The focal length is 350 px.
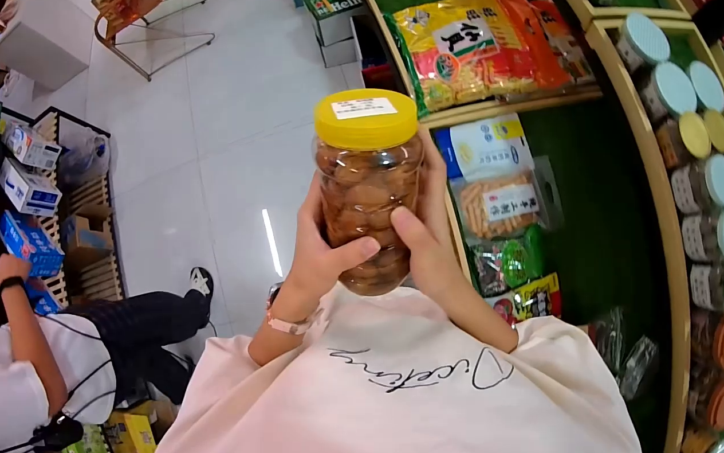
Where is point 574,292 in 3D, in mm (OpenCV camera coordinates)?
(567, 153, 794)

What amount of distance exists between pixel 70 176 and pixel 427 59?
180.4 centimetres

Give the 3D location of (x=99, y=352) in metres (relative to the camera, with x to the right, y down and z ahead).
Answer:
(-0.589, 0.267, 0.589)

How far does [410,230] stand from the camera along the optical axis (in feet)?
0.831

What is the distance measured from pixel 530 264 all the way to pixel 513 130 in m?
0.356

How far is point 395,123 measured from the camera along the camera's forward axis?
0.738 ft

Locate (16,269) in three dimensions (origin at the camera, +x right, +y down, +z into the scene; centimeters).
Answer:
(-70.1, 5.7, 45.2)

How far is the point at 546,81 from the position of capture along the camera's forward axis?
779 millimetres

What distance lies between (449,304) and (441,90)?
0.707 metres

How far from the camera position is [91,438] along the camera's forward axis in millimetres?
890

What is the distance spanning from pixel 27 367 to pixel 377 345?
0.526 meters

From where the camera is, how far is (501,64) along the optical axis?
2.605 ft

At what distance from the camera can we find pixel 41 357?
0.382 m

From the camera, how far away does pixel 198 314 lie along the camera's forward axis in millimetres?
1312

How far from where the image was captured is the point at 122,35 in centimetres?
131.2

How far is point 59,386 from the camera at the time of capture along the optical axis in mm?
383

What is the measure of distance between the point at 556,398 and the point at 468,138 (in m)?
0.741

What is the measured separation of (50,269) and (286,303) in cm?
134.4
